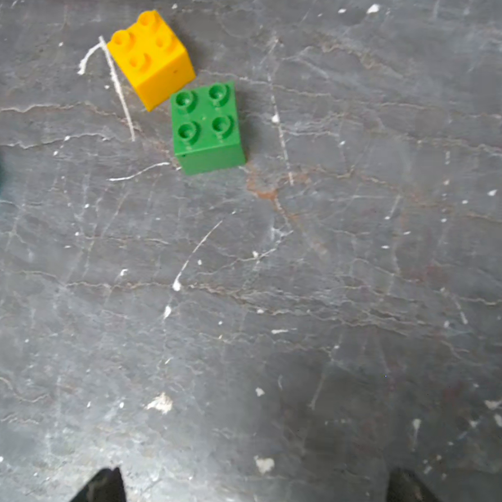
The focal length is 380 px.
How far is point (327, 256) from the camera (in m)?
0.176
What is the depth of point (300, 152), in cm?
18.9
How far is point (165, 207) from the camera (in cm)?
19.2
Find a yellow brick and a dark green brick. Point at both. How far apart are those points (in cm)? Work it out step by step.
Yellow brick: at (146, 50), depth ≈ 19.0 cm
Dark green brick: at (206, 137), depth ≈ 17.5 cm
Difference in the image plane ≈ 5.6 cm
Depth difference = 19.0 − 17.5 = 1.5 cm
Distance = √(difference in the image plane² + depth difference²) = √(5.6² + 1.5²) = 5.8 cm
